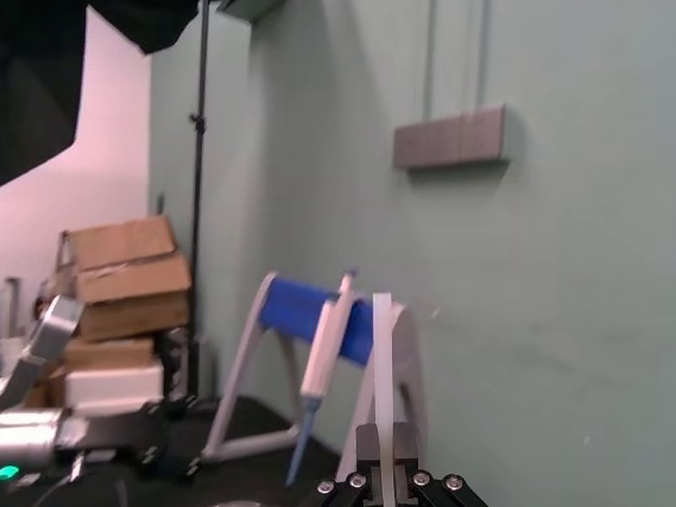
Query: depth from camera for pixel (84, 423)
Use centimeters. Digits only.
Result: 45.9
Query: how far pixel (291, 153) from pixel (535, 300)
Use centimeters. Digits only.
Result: 84.9
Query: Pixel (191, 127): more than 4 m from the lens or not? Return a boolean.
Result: false
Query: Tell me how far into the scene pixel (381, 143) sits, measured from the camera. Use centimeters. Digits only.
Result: 105.6
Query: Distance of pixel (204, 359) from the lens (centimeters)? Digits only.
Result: 179.4
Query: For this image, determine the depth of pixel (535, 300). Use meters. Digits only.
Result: 0.746
